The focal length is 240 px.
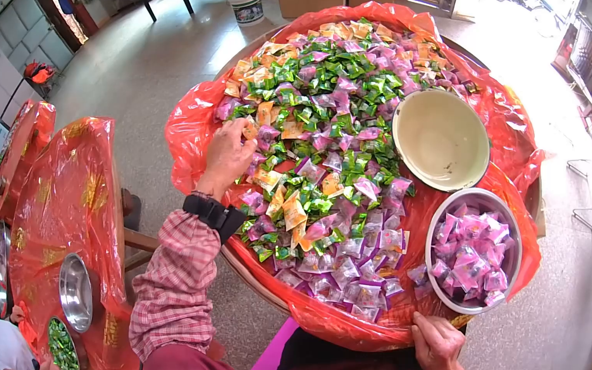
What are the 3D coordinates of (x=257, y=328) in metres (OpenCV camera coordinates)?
(-0.170, 0.626, 0.895)

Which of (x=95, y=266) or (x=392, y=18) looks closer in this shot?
(x=95, y=266)

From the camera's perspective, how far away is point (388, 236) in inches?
14.36

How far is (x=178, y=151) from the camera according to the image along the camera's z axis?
0.42m

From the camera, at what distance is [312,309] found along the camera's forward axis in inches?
12.80

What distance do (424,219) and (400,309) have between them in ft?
0.55

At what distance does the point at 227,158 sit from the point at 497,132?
617 mm

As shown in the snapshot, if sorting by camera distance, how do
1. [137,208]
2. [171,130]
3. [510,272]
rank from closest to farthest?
[510,272]
[171,130]
[137,208]

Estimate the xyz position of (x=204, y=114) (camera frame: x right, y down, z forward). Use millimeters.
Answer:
(-205, -155, 486)

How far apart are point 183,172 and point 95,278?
422 millimetres

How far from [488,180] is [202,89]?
65.5 centimetres

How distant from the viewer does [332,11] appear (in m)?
0.61

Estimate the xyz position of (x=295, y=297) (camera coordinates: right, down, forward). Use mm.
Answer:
(-1, 177, 347)

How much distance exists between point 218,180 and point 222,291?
0.85 m

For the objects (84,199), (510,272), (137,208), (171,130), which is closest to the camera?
(510,272)

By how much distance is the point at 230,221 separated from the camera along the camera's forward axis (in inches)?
13.56

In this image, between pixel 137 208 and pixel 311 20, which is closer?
pixel 311 20

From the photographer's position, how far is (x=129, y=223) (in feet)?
3.47

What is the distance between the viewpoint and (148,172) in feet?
4.18

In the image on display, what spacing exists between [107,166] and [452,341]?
835mm

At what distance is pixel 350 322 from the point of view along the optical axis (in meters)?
0.31

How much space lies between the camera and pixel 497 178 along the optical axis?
36.7 centimetres

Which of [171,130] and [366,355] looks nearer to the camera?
[366,355]
